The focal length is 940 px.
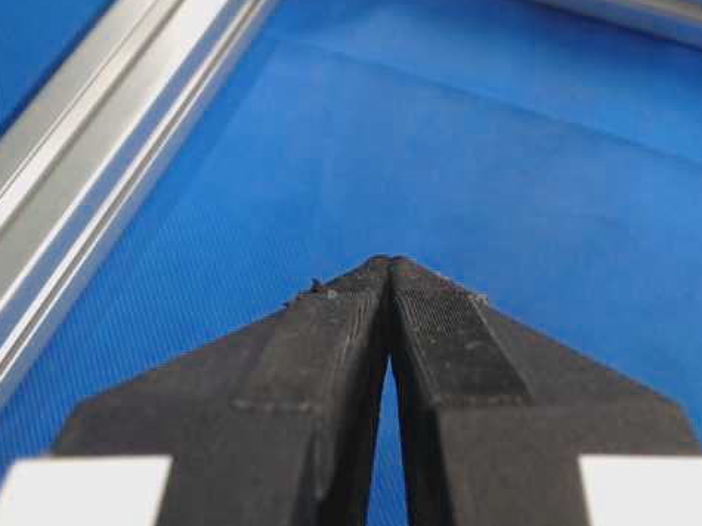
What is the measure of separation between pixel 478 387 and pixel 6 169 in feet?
0.598

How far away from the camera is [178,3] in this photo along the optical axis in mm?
278

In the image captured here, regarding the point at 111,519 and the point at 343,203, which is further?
the point at 343,203

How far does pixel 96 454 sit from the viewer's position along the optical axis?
0.071m

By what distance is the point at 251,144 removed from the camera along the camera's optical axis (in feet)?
0.909

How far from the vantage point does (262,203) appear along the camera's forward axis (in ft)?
0.869

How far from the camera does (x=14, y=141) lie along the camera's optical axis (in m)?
0.239

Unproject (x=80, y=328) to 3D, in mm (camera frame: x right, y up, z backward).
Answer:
(-69, -17, -241)

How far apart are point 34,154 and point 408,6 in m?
0.137

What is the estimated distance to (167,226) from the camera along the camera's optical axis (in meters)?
0.260

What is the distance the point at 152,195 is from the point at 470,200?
0.294 feet

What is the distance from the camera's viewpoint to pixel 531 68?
0.298 m

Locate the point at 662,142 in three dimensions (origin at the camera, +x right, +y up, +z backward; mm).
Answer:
(95, 37, -282)

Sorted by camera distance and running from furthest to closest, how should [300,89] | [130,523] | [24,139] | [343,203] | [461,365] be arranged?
[300,89], [343,203], [24,139], [461,365], [130,523]

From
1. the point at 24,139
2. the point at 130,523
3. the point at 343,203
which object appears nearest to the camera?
the point at 130,523

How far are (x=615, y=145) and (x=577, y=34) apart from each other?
48 mm

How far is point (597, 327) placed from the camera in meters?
0.246

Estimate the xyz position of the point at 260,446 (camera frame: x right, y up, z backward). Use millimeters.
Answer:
(-7, -14, -71)

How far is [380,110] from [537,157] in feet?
0.162

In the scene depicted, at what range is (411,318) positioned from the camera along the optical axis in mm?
112

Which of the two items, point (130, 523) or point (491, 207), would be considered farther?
point (491, 207)

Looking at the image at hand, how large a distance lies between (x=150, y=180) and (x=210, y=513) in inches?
8.13
